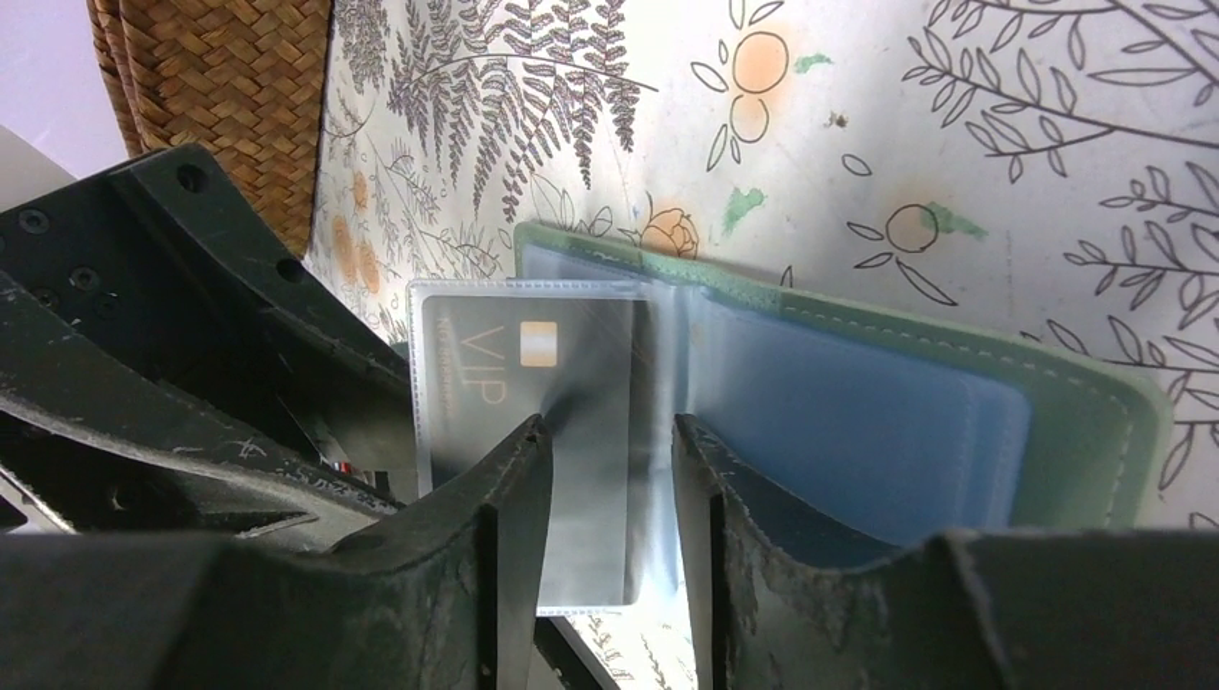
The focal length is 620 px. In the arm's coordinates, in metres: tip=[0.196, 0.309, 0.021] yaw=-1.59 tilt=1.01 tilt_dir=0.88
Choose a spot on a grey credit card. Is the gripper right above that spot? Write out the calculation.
Grey credit card: pixel (526, 355)
Spot straight below the gripper: (617, 426)
Offset right in the picture ≈ -0.013 m
Offset up in the picture ≈ 0.019 m
Picture right, in the arm's axes = (cos(yaw), sin(yaw)) = (cos(-1.59), sin(-1.59)) = (-0.019, -1.000)
Picture up, in the arm's axes = (-sin(yaw), cos(yaw)) = (1.000, -0.019)
Move = offset right × picture right + offset up × picture up = -0.013 × (-0.019, -1.000) + 0.019 × (1.000, -0.019) = (0.019, 0.013) m
New position = tip + move = (0.196, 0.309) + (0.019, 0.013) = (0.215, 0.322) m
Length of the move = √(0.019² + 0.013²) = 0.023 m
Lined up (within 0.02 m)? 0.023 ≥ 0.02, so no
